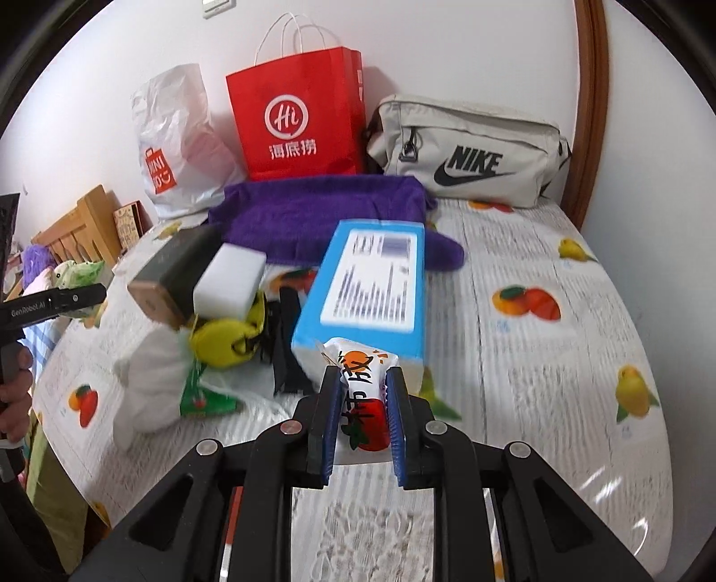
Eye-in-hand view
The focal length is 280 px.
the spot at pixel (428,417) ↔ the spot at pixel (483,400) distance (millimeters) = 137
the spot at pixel (245,346) ↔ the spot at pixel (535,324) distance (millimeters) = 272
the spot at pixel (491,442) ↔ the spot at pixel (539,386) distance (millimeters) = 69
depth of the spot at pixel (245,346) (millimeters) = 211
the spot at pixel (428,417) depth (millimeters) = 83
